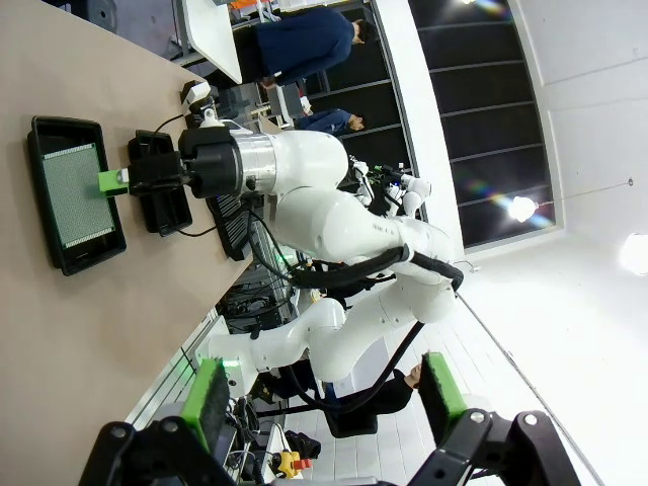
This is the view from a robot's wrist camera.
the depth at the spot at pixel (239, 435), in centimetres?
96.7 cm

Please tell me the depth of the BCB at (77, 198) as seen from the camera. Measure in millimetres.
389 mm

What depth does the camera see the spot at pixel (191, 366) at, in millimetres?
874 mm

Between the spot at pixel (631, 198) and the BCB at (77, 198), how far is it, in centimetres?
474.2 cm

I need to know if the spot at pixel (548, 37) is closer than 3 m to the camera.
no

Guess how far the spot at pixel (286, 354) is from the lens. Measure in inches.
38.3 in

